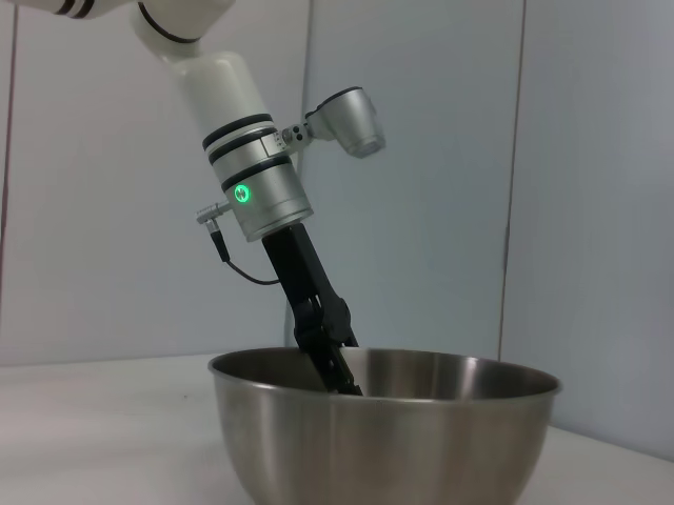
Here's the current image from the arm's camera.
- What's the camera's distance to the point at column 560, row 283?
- Approx. 67.5 cm.
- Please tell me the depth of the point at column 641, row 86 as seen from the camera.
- Approx. 60.4 cm.
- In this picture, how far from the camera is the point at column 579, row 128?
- Approx. 65.6 cm.
